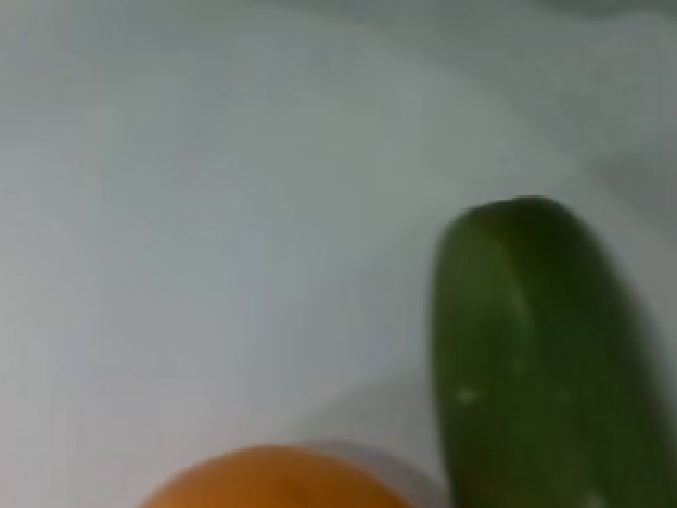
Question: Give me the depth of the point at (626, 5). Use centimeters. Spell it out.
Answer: thirty-two centimetres

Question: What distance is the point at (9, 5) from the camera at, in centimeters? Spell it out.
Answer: thirty-six centimetres

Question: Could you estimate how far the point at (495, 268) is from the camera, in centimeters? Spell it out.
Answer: twenty-six centimetres

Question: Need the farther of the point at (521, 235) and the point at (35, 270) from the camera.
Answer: the point at (35, 270)

